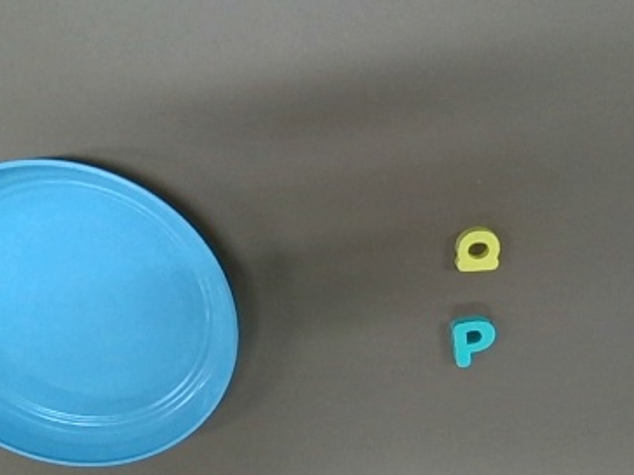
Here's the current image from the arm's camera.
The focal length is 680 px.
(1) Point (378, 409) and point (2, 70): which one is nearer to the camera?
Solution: point (2, 70)
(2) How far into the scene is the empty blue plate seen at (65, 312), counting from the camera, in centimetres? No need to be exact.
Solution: 39
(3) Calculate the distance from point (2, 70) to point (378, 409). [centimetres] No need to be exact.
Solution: 30
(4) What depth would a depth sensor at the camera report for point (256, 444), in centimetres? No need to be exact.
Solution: 44
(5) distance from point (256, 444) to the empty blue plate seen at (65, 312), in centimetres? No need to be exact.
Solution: 15
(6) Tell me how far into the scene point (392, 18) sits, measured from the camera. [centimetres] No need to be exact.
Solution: 35
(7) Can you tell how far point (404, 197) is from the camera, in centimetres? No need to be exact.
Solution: 38
